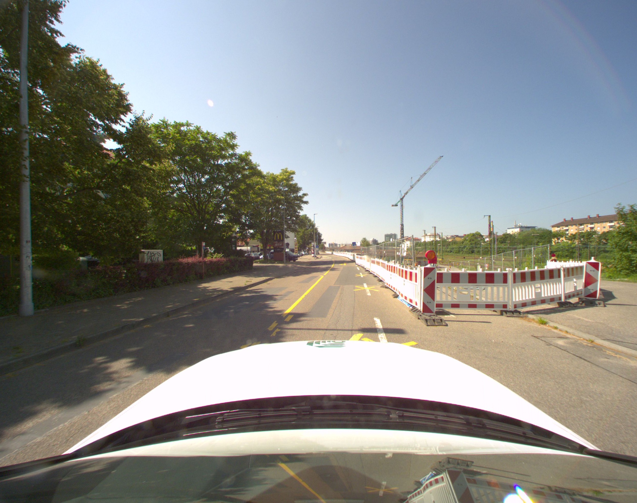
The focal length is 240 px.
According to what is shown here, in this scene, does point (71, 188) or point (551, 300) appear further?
point (71, 188)

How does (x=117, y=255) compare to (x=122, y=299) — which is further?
(x=117, y=255)

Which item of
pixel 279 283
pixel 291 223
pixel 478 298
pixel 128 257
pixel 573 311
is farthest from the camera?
pixel 291 223

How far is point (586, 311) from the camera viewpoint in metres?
5.70

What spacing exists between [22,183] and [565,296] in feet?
47.1

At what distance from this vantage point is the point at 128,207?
889 centimetres

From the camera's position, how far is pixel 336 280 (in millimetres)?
12383

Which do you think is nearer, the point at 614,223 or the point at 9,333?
the point at 9,333

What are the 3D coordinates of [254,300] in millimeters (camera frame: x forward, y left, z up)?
(7851, 2259, -1644)

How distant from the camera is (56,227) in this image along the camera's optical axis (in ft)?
25.9

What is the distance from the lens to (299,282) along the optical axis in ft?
40.0

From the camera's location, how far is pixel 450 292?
8.72 meters

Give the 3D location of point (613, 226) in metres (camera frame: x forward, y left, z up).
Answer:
(16.05, -19.54, 1.58)

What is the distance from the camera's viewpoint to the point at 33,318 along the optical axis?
17.7ft

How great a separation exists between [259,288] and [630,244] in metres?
22.0

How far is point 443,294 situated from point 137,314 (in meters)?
9.16

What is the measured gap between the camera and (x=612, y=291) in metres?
8.58

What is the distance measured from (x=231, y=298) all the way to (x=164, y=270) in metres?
4.13

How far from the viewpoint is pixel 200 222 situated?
18.8 metres

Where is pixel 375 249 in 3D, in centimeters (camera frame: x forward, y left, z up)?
(1752, -384, 3)

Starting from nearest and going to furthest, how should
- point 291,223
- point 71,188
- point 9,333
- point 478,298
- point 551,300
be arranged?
point 9,333 < point 551,300 < point 478,298 < point 71,188 < point 291,223

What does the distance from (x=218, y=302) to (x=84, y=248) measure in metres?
5.42

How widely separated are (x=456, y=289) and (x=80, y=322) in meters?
11.3
